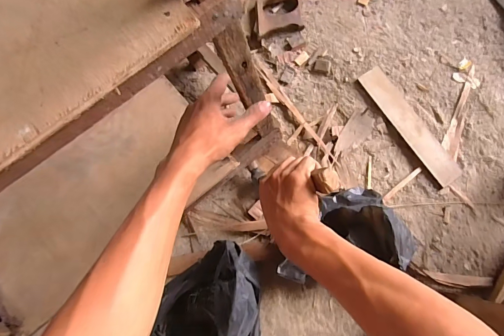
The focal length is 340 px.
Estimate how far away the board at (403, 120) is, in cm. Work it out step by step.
Endpoints: (367, 72), (454, 182)
Real span ~ 27.0 cm
Span in pixels = sqrt((454 - 367)**2 + (182 - 72)**2) = 140 px
Depth = focal length * real span / span in pixels = 340 * 27.0 / 140 = 65.6 cm
